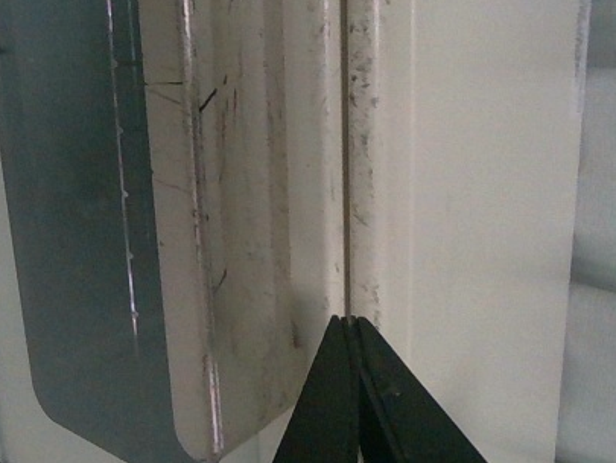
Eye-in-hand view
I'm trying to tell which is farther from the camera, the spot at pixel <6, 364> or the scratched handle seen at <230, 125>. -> The spot at pixel <6, 364>
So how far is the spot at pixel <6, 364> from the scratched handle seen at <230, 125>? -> About 16.9 centimeters
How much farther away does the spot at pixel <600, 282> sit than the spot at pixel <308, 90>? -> About 19.1 centimeters
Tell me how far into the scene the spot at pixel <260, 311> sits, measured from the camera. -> About 10.8 centimeters
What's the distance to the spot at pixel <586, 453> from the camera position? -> About 31.6 centimeters
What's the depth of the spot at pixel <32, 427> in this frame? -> About 21.6 centimeters
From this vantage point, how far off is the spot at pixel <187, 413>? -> About 11.0 centimeters
